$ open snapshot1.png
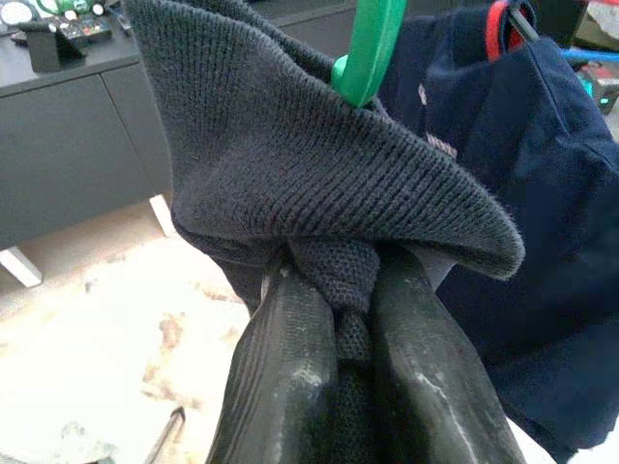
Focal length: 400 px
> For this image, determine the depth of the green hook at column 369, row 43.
approx. 2.2 in
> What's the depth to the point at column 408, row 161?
approx. 2.5 in
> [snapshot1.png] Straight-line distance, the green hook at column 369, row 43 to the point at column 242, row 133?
approx. 1.3 in
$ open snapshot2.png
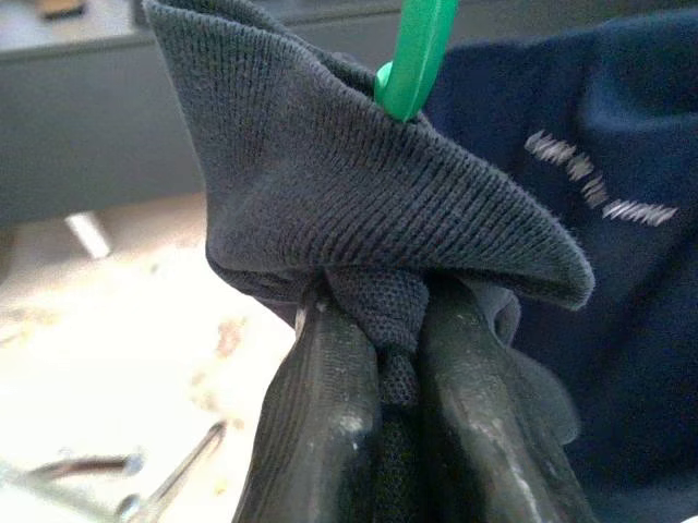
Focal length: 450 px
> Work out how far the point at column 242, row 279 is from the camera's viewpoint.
approx. 4.2 in
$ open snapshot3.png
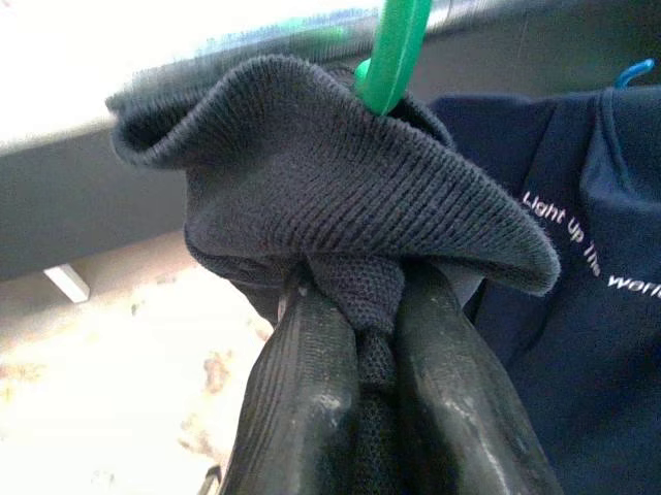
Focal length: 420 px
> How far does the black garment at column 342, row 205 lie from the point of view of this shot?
approx. 2.6 in
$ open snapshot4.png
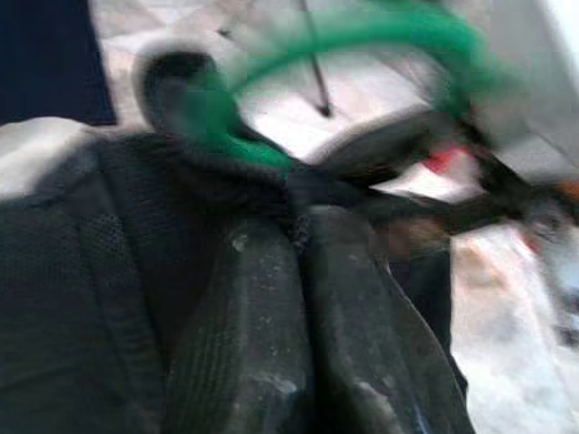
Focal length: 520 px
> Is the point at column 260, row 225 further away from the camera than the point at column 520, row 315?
no
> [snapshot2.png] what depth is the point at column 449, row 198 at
approx. 2.5 in
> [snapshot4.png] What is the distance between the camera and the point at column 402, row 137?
approx. 6.1 in
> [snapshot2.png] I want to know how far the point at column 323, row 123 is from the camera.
approx. 2.8 in
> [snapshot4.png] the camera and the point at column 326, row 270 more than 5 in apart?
no
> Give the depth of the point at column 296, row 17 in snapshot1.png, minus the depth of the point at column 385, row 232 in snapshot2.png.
30.6 in
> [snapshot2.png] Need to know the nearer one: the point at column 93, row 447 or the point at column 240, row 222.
the point at column 240, row 222
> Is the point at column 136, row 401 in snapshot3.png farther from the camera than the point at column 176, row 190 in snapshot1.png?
yes
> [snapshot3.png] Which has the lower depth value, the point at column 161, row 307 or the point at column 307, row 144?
the point at column 307, row 144
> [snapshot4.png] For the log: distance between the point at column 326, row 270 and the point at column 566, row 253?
approx. 4.1 in
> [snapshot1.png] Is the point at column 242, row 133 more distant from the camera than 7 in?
no
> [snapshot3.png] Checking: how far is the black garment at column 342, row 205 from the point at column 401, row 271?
approx. 0.6 in
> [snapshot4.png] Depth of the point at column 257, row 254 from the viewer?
approx. 2.8 in
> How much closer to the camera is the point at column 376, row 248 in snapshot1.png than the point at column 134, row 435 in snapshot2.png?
28.4 in
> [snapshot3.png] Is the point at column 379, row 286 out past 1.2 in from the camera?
yes
